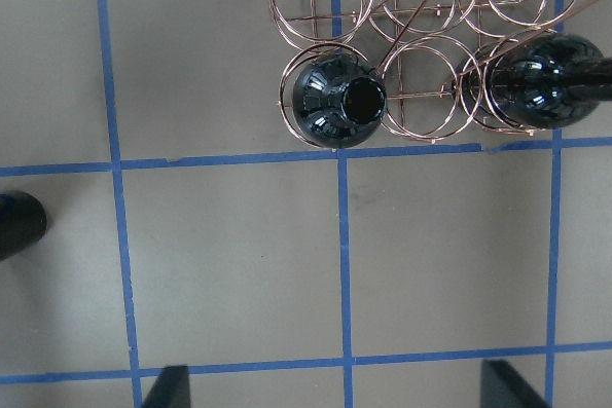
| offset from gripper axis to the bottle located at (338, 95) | 11 mm to the right and 106 mm up |
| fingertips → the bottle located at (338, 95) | 157 mm |
